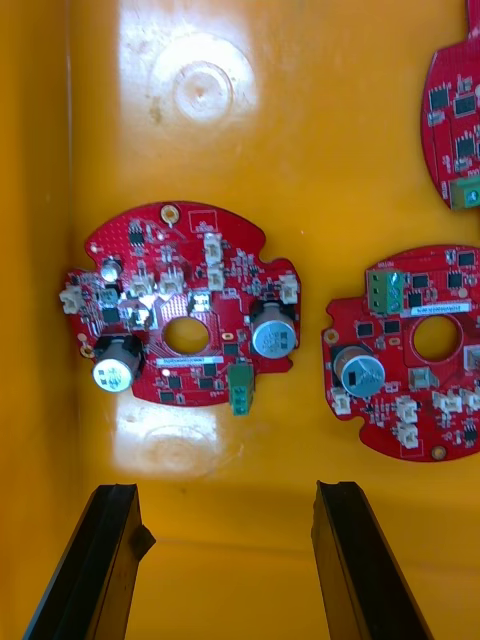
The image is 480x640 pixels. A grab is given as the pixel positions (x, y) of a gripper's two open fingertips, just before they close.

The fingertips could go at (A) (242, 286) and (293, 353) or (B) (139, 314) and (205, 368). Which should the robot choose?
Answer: A

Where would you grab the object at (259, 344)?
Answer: [[239, 291], [305, 343]]

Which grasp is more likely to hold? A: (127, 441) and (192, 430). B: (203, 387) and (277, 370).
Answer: B

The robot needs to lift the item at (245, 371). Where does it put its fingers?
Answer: [[204, 388], [278, 377]]

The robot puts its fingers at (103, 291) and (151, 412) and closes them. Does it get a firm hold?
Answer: Yes

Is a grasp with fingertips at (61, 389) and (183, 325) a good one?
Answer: No

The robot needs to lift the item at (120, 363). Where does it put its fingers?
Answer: [[94, 318], [145, 394]]

